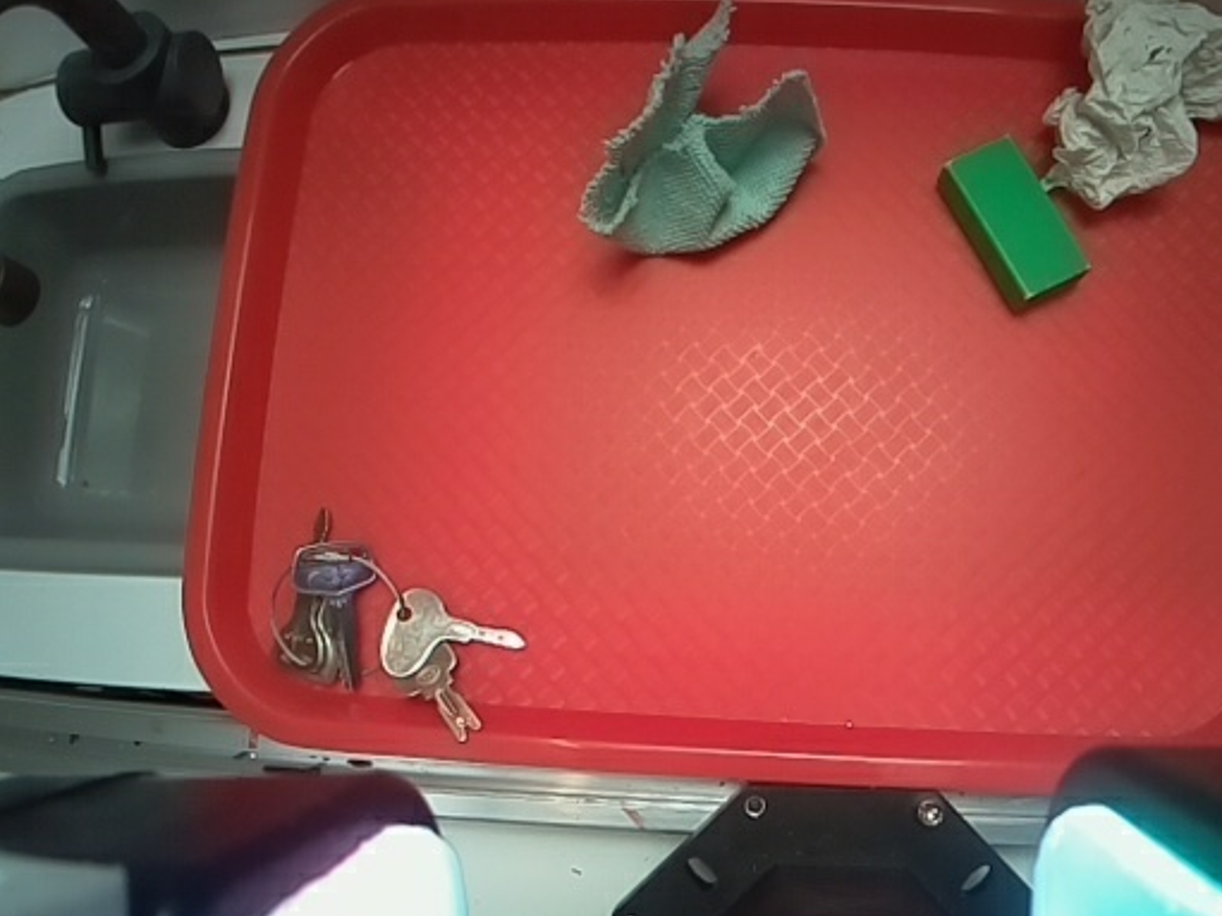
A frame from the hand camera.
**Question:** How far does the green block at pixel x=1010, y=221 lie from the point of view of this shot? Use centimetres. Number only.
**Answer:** 30.0

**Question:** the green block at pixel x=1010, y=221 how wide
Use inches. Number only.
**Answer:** 1.4

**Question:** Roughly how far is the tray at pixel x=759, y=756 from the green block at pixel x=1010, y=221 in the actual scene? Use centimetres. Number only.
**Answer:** 22.4

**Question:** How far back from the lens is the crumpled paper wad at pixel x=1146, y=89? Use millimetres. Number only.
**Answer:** 284

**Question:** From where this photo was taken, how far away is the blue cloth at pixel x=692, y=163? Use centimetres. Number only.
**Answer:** 29.1

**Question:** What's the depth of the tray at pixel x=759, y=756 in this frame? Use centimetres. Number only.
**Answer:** 27.9

